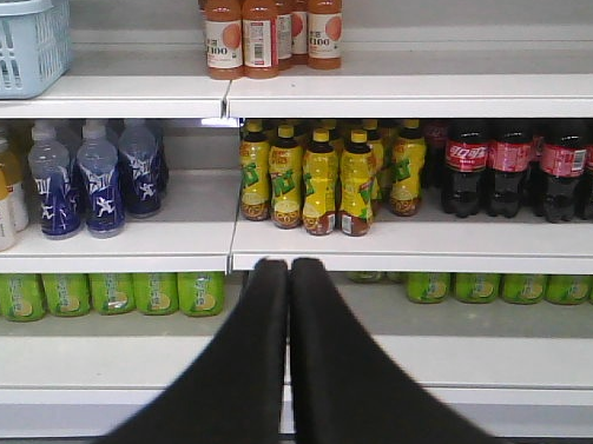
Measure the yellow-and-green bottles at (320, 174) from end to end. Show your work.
Physical size ≈ 20.6 cm
Edge pixels: (319, 235), (321, 129)
Size in pixels = sqrt((321 - 319)^2 + (235 - 129)^2) = 106 px
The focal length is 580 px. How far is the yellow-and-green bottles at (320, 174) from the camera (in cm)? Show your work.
Depth = focal length * physical size / size in pixels = 580 * 20.6 / 106 = 112.7 cm
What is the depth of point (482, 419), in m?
1.142
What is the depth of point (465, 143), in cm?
111.1
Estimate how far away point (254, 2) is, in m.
1.007
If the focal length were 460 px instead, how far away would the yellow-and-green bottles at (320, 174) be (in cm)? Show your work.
Depth = focal length * physical size / size in pixels = 460 * 20.6 / 106 = 89.4 cm
